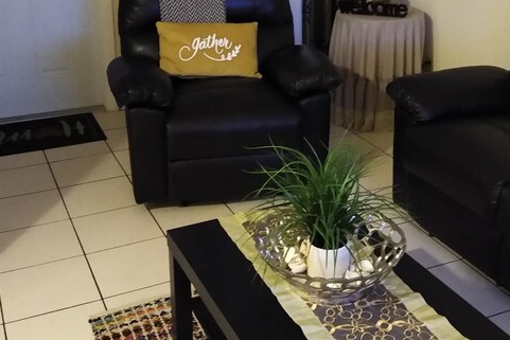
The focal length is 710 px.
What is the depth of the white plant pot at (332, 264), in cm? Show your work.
Endpoints: (306, 261), (351, 261)
Physical size ≈ 10.6 cm
Apparent size = 351 − 306 = 45 px
Depth = focal length × physical size / apparent size = 710 × 10.6 / 45 = 167.2 cm
